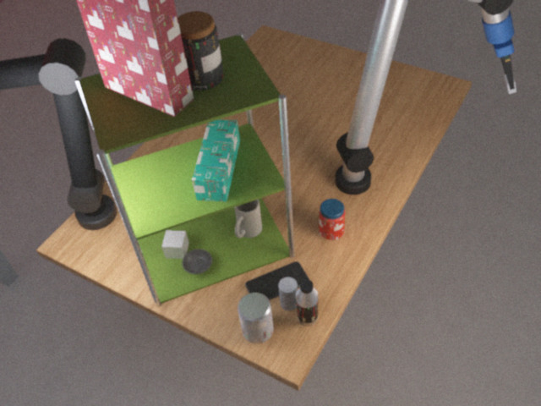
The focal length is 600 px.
Find the real distance, not the image one, between the block at pixel (x=175, y=244) and point (x=525, y=243). I need it in m. Digits only.
1.70

What's the range from the camera to the block at pixel (x=175, y=244)? I need it in m. Digits only.
1.54

Tell me the distance from the camera to the can at pixel (x=255, y=317). I need it in m. Digits only.
1.33

Along the viewing direction, how far away is the cylinder at pixel (x=287, y=293)? I need it in m. Digits only.
1.40

Could you check if the box at pixel (x=216, y=161) is closer to the camera than 0.6 m? Write 1 for yes and 0 for no.
0

Measure the can at pixel (x=255, y=317) to the cylinder at pixel (x=287, y=293), straight line. I need it in m. Digits only.
0.11

Can you tell how far point (x=348, y=159) is from the camera? I need it in m. Digits only.
1.59

